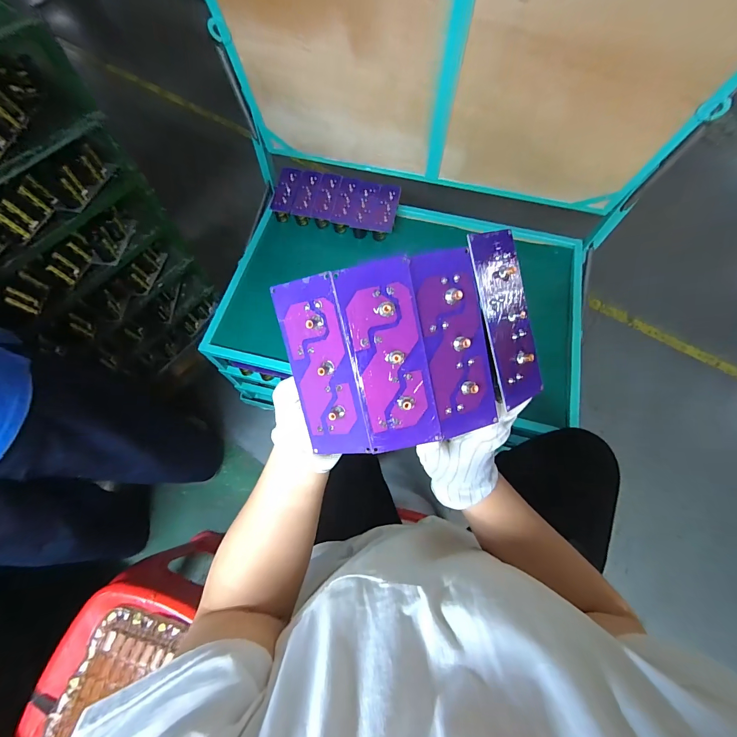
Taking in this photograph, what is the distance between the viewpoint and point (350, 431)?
270mm

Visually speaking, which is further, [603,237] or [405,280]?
[603,237]

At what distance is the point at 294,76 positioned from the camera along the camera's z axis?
2.229 feet

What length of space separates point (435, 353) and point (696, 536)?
1.37 m

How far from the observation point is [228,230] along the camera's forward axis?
7.580 feet

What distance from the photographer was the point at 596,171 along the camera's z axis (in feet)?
2.38

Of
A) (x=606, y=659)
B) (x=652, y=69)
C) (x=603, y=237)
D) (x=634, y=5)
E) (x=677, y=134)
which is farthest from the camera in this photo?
(x=603, y=237)

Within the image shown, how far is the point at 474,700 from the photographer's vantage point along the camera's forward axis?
186mm

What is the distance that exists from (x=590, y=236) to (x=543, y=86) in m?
0.43

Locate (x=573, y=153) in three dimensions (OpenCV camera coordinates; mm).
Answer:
(415, -436, 703)

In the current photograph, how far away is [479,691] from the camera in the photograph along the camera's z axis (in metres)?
0.19

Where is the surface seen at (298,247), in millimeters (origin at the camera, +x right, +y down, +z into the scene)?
(-193, -332, 956)

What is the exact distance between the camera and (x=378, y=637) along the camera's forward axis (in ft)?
0.69

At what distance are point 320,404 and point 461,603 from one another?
0.17 metres

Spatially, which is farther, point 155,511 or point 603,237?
point 155,511

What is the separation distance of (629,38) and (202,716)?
0.87m

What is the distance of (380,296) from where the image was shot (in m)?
0.24

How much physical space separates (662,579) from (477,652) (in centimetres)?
133.7

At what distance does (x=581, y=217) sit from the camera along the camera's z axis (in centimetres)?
86.9

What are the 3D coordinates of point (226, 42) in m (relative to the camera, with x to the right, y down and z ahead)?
(-0.268, -0.617, 0.658)

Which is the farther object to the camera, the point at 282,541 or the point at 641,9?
the point at 641,9

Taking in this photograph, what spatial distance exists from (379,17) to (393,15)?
0.02 m

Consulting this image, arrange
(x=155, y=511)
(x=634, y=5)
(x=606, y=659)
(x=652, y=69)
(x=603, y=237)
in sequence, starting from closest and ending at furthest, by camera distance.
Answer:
(x=606, y=659), (x=634, y=5), (x=652, y=69), (x=603, y=237), (x=155, y=511)
